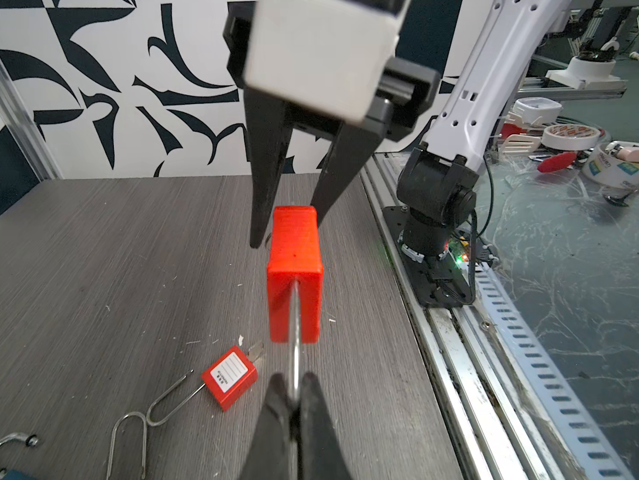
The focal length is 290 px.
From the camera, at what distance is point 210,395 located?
306 mm

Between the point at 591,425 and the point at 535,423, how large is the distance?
1.98 inches

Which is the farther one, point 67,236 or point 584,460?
point 67,236

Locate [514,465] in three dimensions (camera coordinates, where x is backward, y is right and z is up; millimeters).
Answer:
(-284, 168, -184)

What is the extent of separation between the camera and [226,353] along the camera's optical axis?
32.0 cm

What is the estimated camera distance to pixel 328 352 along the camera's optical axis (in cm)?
34.9

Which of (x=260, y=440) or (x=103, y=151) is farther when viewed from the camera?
(x=103, y=151)

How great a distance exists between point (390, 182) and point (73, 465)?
0.600 m

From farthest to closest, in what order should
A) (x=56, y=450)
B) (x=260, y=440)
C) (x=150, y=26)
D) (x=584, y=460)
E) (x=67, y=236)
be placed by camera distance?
(x=150, y=26) > (x=67, y=236) > (x=584, y=460) > (x=56, y=450) > (x=260, y=440)

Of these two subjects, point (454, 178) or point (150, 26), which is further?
point (150, 26)

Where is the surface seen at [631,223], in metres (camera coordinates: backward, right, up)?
(-0.536, 0.511, 0.027)

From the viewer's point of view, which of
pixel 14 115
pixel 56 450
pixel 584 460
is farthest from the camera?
pixel 14 115

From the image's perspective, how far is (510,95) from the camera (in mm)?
352

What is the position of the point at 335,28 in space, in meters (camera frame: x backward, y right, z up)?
(-0.061, 0.003, 0.042)

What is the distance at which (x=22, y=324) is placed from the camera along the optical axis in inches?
13.62

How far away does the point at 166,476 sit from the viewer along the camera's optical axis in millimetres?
255

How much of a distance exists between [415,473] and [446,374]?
0.331 feet

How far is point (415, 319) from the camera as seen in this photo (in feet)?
1.282

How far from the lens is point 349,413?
0.304m

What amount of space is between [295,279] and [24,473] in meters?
0.345

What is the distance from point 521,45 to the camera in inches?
12.73

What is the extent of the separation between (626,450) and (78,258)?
2.243 ft

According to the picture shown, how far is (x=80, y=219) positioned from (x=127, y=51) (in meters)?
0.316
